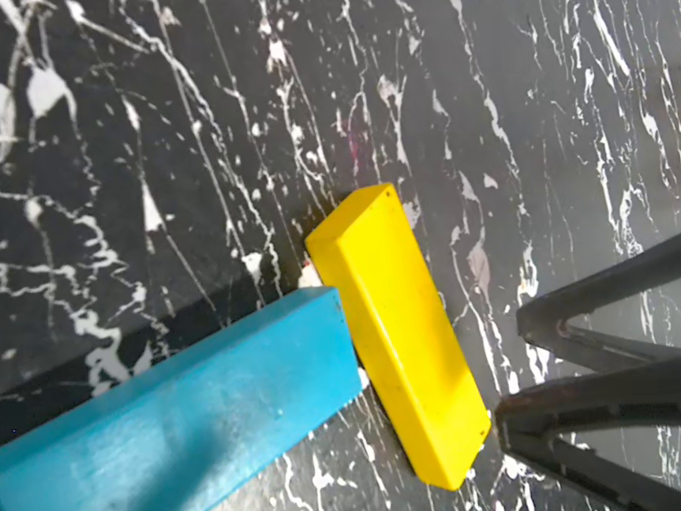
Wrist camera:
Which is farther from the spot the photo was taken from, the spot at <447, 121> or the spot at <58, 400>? the spot at <447, 121>
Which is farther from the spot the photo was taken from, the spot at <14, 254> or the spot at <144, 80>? the spot at <144, 80>
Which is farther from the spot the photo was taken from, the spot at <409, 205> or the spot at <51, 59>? the spot at <409, 205>
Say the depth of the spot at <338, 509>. ~15.2 cm
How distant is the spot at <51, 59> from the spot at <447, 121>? ~14.3 cm
